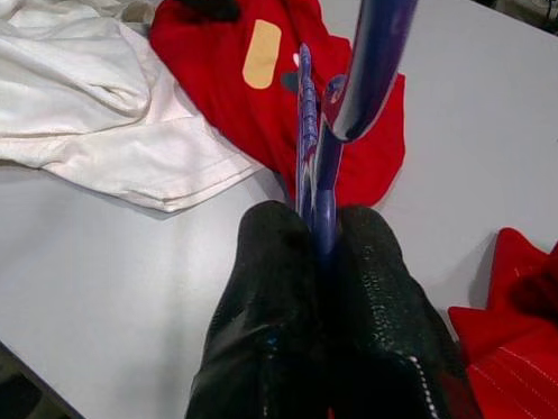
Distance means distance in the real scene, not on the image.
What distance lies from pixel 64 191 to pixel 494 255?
268 mm

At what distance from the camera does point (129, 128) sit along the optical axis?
0.302 metres

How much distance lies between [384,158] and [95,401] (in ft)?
0.816

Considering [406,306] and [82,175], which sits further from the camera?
[82,175]

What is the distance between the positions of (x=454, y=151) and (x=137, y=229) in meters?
0.262

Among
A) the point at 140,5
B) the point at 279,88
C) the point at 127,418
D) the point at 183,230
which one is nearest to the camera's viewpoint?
the point at 127,418

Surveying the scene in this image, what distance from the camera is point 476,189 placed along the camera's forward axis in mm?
350

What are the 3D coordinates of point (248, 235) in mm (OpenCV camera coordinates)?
(-5, 4, 80)

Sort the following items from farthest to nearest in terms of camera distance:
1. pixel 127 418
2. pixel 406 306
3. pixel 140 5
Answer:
pixel 140 5
pixel 127 418
pixel 406 306

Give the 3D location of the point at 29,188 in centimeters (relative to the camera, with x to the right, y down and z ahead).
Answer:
(-14.2, -1.2, 26.1)

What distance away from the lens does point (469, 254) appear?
0.303 metres

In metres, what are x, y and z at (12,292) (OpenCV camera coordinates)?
(-0.127, 0.040, 0.221)

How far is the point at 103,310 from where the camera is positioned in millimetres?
225

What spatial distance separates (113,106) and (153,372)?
0.586ft

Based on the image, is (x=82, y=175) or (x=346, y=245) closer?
(x=346, y=245)

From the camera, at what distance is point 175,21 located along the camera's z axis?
36.6 centimetres

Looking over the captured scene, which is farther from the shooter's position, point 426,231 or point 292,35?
point 292,35

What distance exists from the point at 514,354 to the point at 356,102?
0.169 meters

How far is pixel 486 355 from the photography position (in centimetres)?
19.0

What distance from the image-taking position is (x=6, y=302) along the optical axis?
21.7cm

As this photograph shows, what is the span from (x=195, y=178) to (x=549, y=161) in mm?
309

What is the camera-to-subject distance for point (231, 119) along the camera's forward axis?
1.044ft

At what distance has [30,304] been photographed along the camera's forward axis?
219 mm
